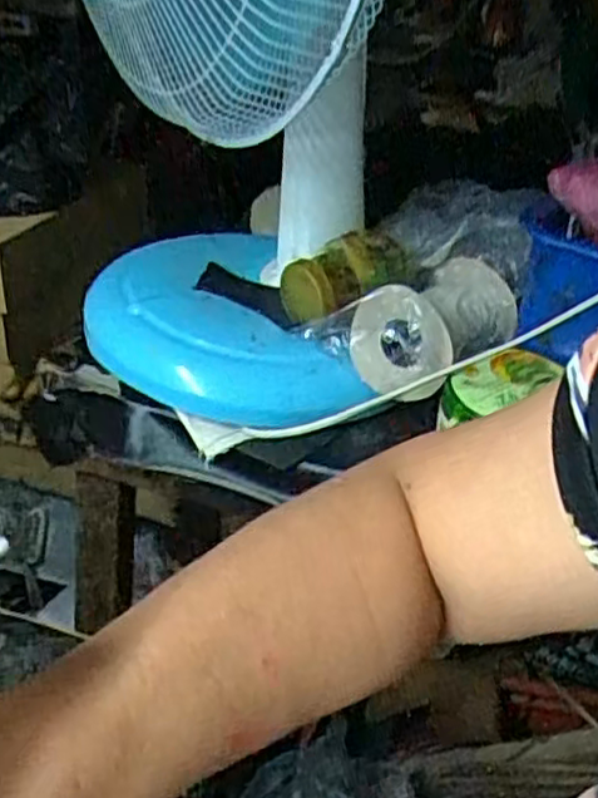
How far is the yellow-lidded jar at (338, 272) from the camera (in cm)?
64.9
